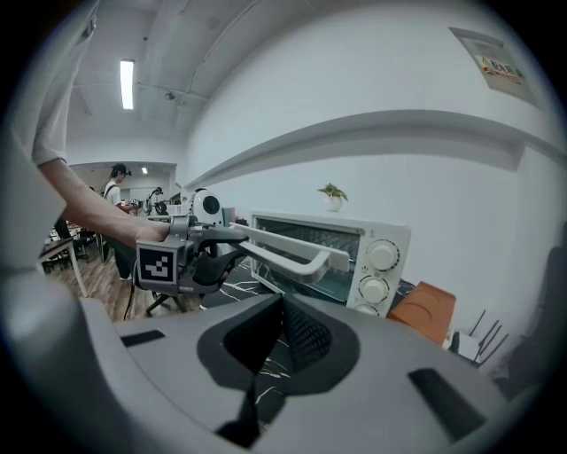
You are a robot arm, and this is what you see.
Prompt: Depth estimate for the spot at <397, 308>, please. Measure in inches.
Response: Close to 8.9 in.

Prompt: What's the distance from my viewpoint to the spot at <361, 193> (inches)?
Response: 26.2 in, roughly.

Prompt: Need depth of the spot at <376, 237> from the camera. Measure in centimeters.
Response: That's 18.8 cm.

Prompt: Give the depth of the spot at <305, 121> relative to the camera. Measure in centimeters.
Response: 65.6 cm, roughly.

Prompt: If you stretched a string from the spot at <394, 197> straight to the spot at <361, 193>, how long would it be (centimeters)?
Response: Looks like 17.8 cm.

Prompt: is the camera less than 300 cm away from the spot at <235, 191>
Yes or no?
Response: Yes.

